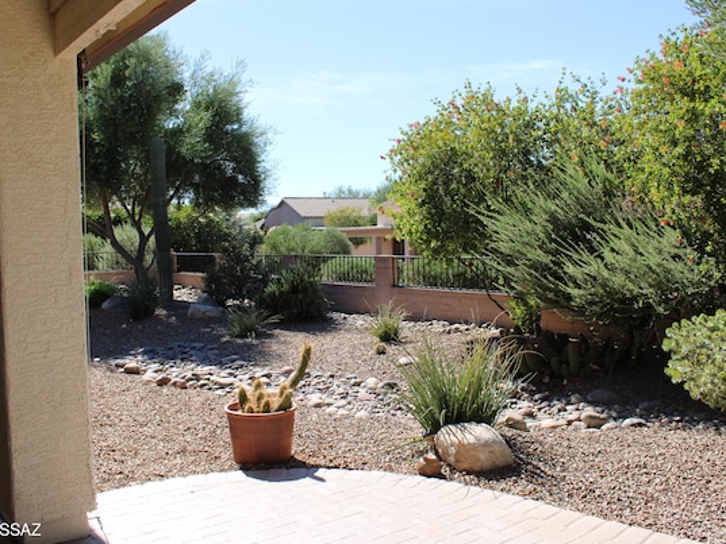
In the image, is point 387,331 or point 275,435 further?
point 387,331

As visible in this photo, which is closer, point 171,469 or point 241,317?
point 171,469

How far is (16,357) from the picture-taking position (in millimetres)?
3155

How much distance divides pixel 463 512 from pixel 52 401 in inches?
99.7

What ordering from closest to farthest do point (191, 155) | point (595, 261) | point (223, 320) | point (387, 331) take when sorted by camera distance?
point (595, 261) → point (387, 331) → point (223, 320) → point (191, 155)

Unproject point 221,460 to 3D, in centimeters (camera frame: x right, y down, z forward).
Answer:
(-112, 149, 530)

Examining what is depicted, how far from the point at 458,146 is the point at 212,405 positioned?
6.01 metres

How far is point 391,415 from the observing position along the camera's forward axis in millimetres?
7521

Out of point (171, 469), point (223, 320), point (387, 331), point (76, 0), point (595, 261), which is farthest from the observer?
point (223, 320)

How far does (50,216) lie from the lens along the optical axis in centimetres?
324

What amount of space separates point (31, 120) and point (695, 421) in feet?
21.6

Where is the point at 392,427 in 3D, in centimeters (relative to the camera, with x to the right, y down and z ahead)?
(29, 153, 666)

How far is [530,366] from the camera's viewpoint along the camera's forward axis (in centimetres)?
938

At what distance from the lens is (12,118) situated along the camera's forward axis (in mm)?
3124

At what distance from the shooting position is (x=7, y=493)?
10.6 ft

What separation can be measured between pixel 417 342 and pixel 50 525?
337 inches

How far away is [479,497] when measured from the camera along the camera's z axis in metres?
4.60

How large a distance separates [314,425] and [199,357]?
4.66 meters

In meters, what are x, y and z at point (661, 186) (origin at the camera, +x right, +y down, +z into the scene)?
(3.45, -0.98, 7.84)

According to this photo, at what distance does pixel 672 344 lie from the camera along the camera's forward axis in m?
5.33

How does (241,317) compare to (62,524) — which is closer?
(62,524)

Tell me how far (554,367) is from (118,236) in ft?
52.4

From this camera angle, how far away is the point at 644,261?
7.78m
